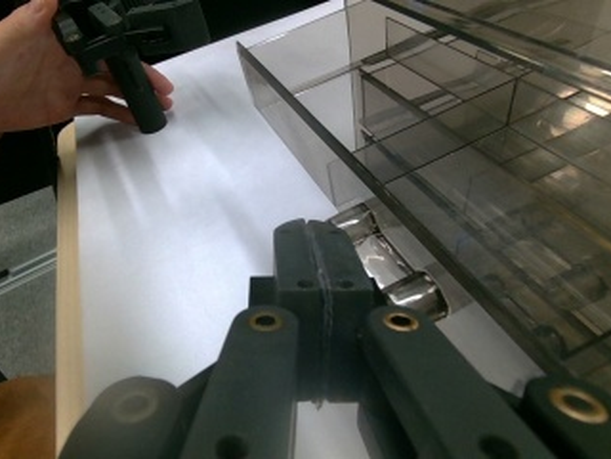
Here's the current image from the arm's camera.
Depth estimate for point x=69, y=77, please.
30.1 cm
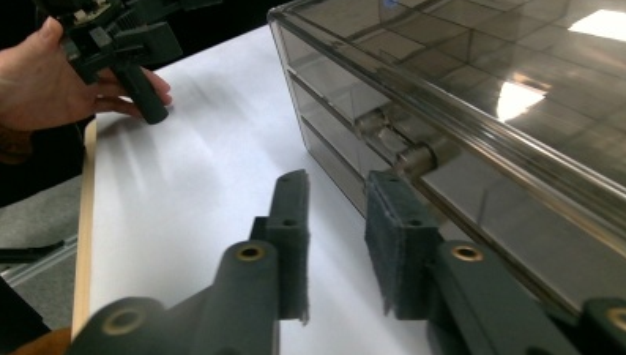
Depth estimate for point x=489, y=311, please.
5.3 cm
